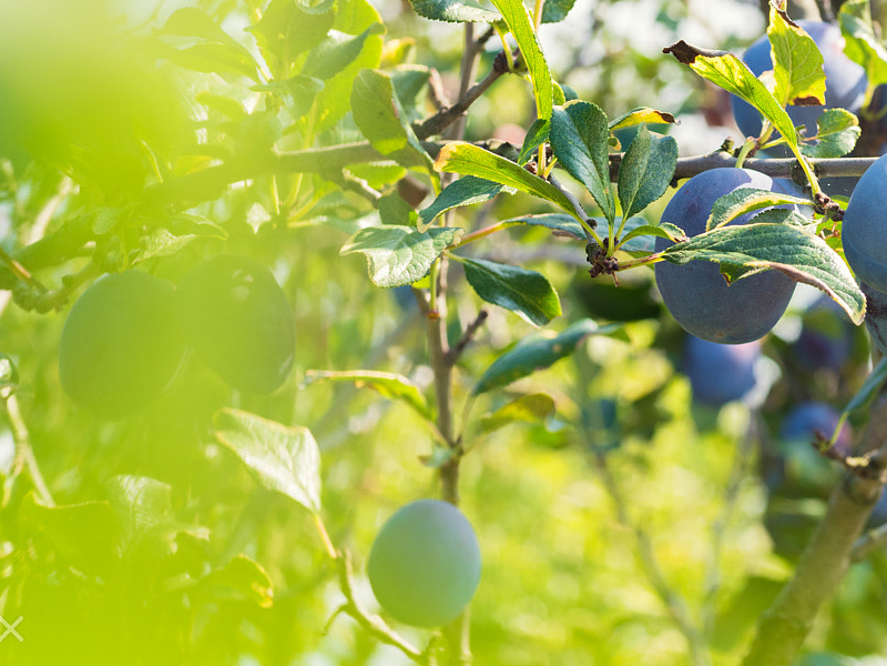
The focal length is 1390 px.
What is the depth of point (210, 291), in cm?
36.6
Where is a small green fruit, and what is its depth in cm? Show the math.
Location: (121, 344)
Endpoints: (94, 415), (148, 274)
Apparent span = √((148 − 94)² + (415 − 274)²) = 151 px
Real span ≈ 3.9 cm
Distance = focal length × real span / apparent span = 1390 × 3.9 / 151 = 35.9 cm
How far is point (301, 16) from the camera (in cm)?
33.7
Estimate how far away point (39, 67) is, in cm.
19.8
